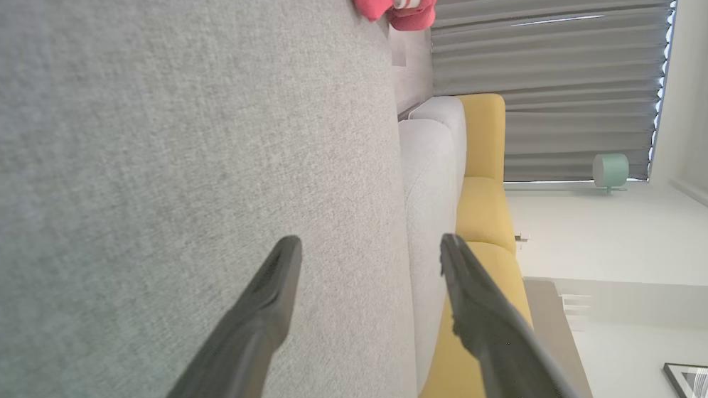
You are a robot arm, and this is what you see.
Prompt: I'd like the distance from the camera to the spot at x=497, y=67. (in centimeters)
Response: 337.4 cm.

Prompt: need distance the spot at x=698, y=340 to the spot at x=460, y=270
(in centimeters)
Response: 247.0 cm.

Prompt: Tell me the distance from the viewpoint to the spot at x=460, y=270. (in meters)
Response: 0.087 m.

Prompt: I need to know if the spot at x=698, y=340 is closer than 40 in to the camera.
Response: Nope.

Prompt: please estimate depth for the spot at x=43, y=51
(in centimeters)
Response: 8.2 cm.

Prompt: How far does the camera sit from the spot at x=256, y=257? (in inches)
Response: 5.7 in.

